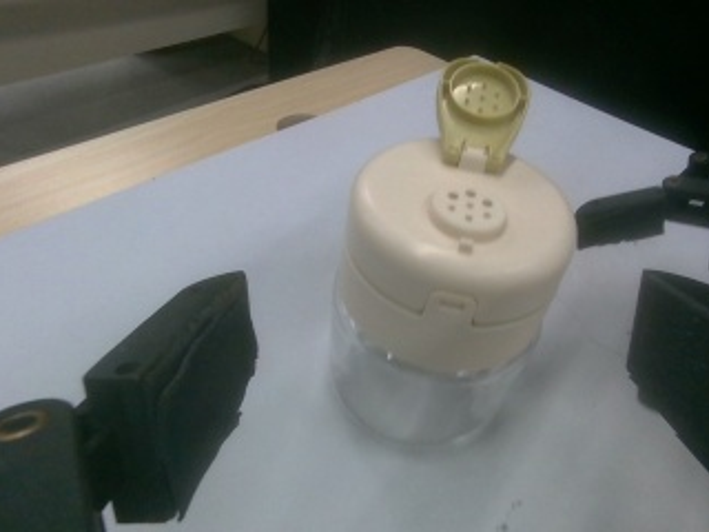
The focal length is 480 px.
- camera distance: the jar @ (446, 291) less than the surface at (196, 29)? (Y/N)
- Y
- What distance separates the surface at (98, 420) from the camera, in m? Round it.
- approx. 0.06 m
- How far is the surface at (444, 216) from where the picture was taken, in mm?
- approx. 141 mm
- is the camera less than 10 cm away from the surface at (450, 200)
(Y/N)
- N
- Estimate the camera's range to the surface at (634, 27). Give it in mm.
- approx. 568 mm
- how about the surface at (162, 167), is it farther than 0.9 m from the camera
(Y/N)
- N
